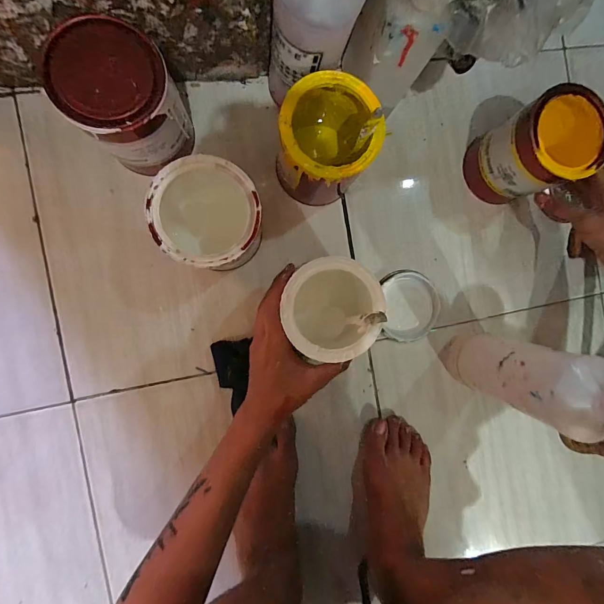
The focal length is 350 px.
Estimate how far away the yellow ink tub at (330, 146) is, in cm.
42.5
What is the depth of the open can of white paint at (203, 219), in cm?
41.1
